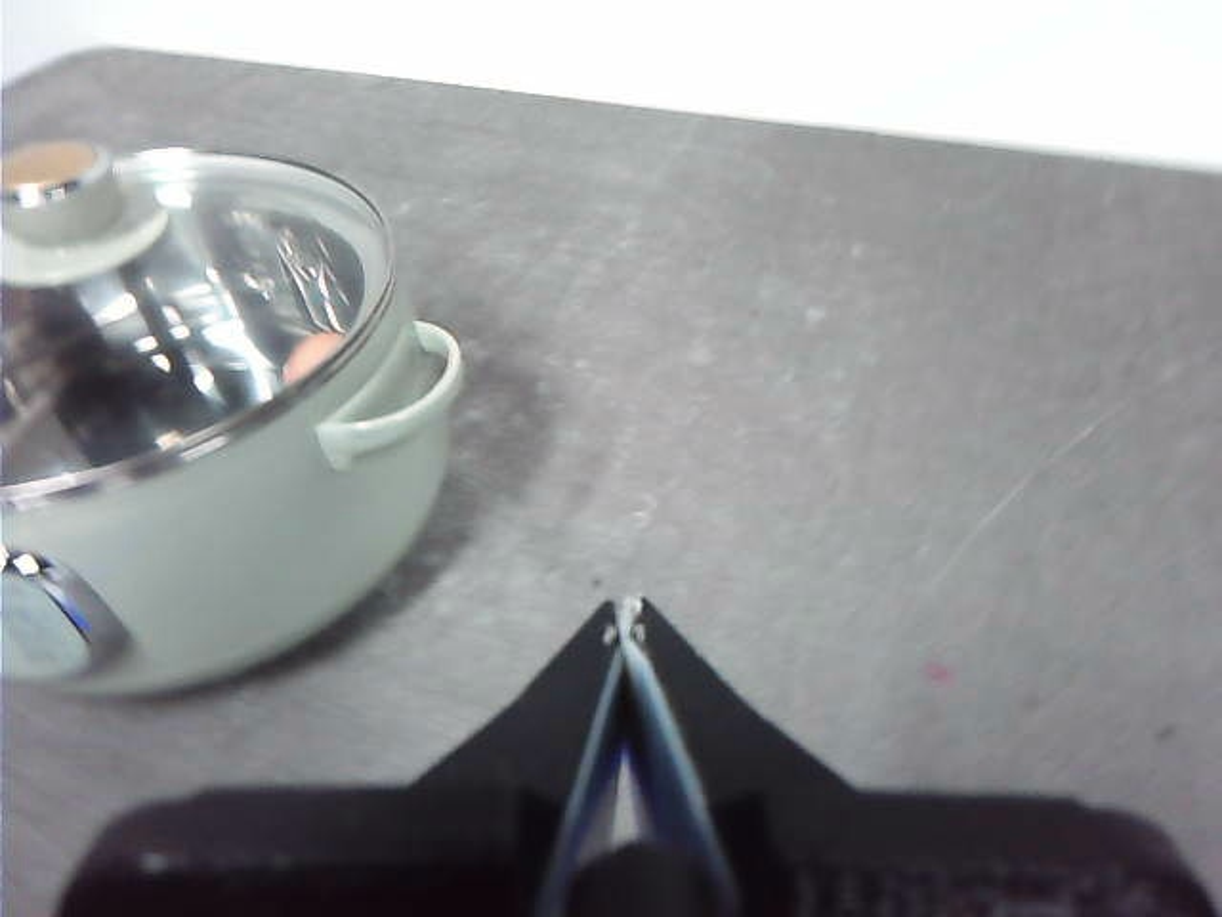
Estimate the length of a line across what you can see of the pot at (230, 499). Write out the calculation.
True size ~ 24.8 cm
Opposite edges: (232, 155), (232, 673)
Size in the image = 673 - 155 = 518 px
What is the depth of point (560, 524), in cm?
44.4
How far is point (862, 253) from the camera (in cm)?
60.8
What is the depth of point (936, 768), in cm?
34.7
